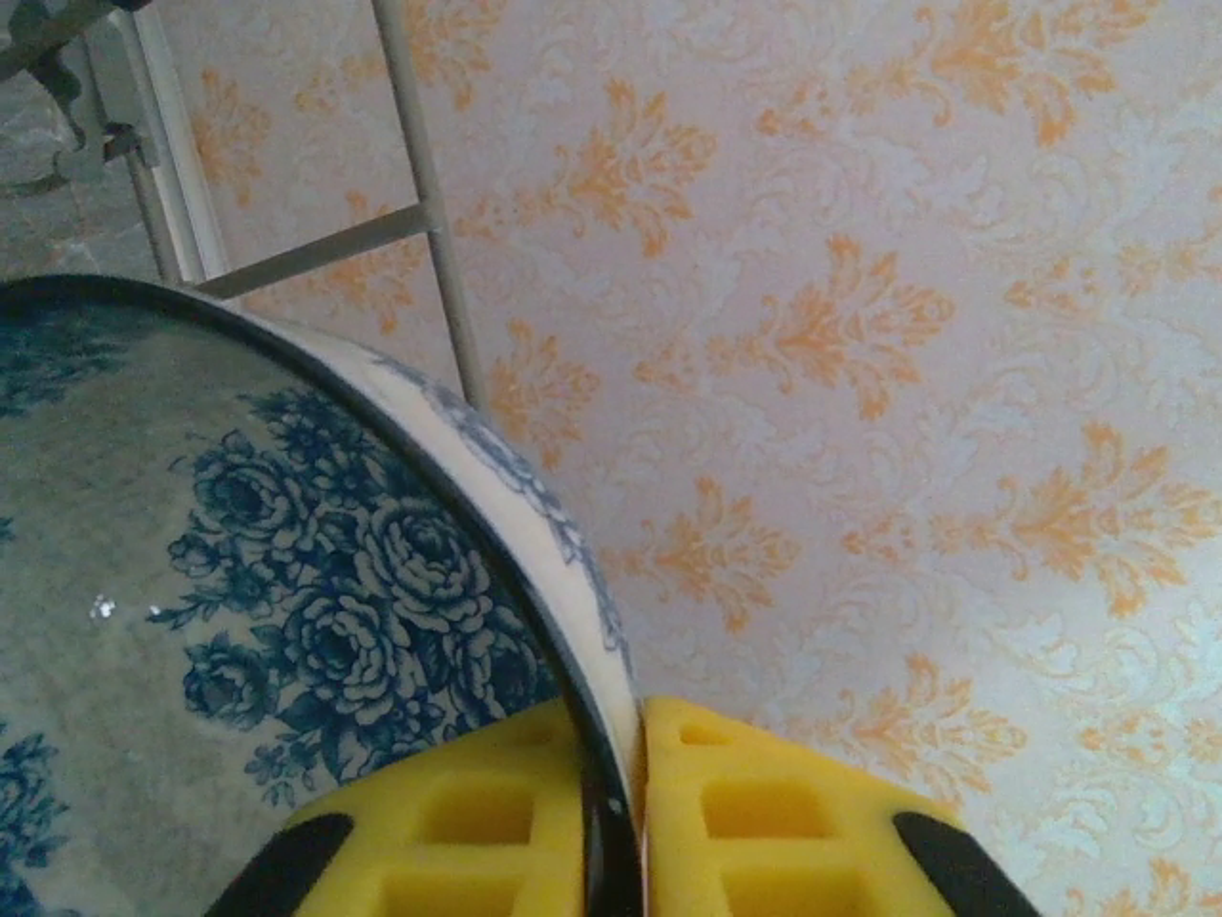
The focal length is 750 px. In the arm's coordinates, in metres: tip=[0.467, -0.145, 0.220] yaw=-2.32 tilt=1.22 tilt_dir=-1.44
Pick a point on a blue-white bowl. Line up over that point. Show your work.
Blue-white bowl: at (249, 574)
Spot straight below the gripper: (208, 729)
Gap right in the picture ≈ -0.006 m, after correcting for the viewing angle (in raw pixels, the point is right of the landing spot)
Gap up in the picture ≈ 0.026 m
Picture right, in the arm's axes = (cos(yaw), sin(yaw)) = (cos(-2.32), sin(-2.32)) = (-0.681, -0.732)
Picture up, in the arm's axes = (-sin(yaw), cos(yaw)) = (0.732, -0.681)
Move = gap right * picture right + gap up * picture up = -0.006 * (-0.681, -0.732) + 0.026 * (0.732, -0.681) = (0.023, -0.013) m
Target = tip + move = (0.467, -0.145) + (0.023, -0.013) = (0.490, -0.158) m
Distance to move = sqrt(0.023^2 + (-0.013)^2) = 0.026 m
Lined up already (within 0.02 m)? 0.026 >= 0.02, so no
